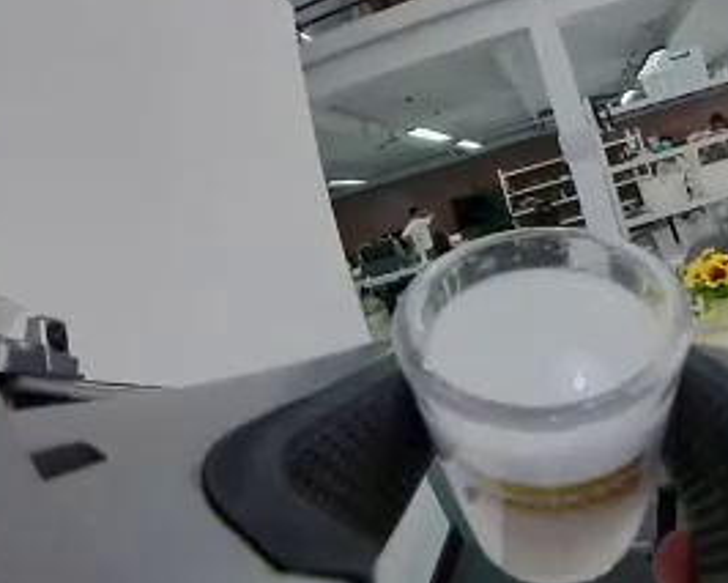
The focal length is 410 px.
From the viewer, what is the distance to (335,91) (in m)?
3.229

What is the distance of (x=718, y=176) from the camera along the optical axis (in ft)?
6.870

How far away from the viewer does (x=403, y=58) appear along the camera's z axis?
289.2cm

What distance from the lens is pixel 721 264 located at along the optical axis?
74.1cm

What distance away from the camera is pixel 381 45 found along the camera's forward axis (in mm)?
2942

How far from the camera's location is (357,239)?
886.4 cm
